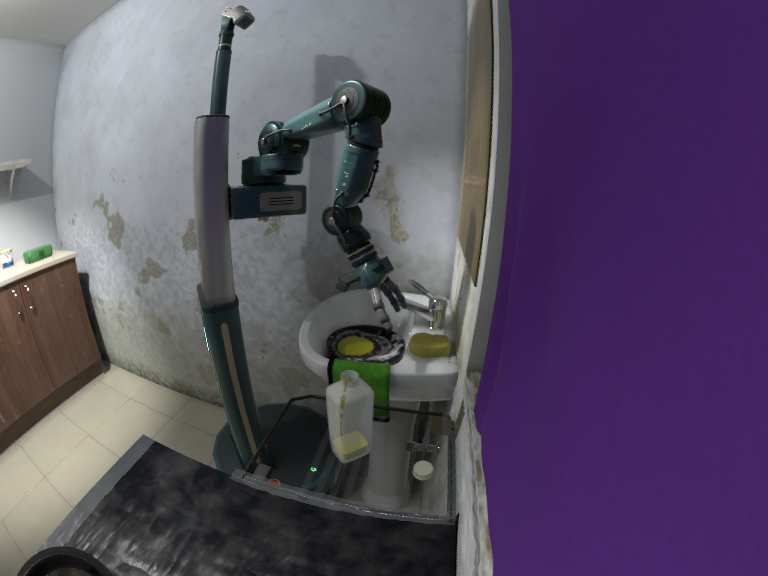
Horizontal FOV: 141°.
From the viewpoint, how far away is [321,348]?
860 mm

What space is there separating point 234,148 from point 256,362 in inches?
37.57

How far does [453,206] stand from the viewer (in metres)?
1.011

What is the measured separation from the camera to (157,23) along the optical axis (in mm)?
869

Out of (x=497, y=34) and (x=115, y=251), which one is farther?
(x=115, y=251)

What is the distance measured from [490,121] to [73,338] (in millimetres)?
2371

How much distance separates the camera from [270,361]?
1349mm

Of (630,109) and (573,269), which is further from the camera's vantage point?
(573,269)

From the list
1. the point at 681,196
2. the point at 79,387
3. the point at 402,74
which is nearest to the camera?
the point at 681,196

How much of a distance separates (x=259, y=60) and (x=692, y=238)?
1.344m

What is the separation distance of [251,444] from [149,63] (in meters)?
1.784

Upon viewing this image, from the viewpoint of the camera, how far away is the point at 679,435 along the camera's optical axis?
67mm

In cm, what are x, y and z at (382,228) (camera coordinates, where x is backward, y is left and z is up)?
(-107.4, 0.5, 20.7)

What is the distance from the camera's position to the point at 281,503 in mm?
385

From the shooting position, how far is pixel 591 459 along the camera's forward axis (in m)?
0.119

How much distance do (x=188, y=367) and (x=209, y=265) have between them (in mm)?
1156

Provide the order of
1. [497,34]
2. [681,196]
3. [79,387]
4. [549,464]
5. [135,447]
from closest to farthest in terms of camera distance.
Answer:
[681,196] → [549,464] → [497,34] → [135,447] → [79,387]

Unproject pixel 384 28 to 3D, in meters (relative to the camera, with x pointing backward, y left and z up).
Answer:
(-0.830, -0.002, 0.905)

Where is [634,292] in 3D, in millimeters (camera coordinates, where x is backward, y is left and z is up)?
(-112, -115, -2)

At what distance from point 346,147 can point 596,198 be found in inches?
18.82

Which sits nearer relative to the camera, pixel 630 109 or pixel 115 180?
pixel 630 109

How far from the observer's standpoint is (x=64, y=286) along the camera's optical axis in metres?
1.193

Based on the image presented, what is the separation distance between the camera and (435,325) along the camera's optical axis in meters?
0.834
